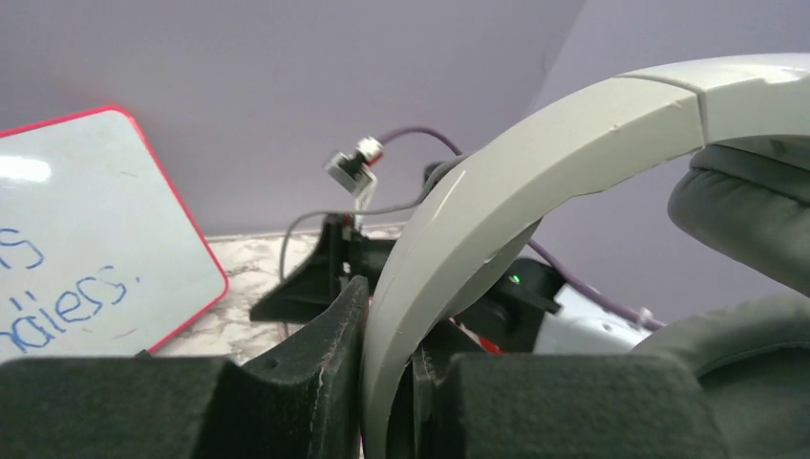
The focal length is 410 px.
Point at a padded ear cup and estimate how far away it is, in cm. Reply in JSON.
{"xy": [740, 195], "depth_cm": 9.4}
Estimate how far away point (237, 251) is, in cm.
74.5
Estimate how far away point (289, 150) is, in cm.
70.3
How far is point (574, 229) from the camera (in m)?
0.820
